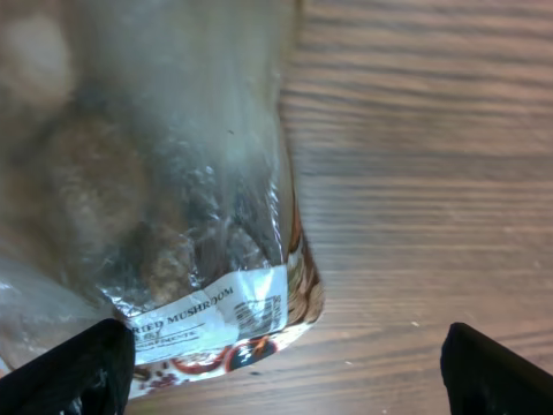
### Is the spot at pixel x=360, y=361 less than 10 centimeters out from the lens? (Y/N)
N.

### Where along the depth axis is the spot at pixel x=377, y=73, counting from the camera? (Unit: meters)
0.103 meters.

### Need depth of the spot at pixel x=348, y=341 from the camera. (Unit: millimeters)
176 millimeters.

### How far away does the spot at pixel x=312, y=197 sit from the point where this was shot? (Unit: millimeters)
126 millimeters.

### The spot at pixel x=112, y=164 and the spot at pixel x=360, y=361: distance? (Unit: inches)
5.9 inches.

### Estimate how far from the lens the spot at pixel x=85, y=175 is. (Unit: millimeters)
109 millimeters.

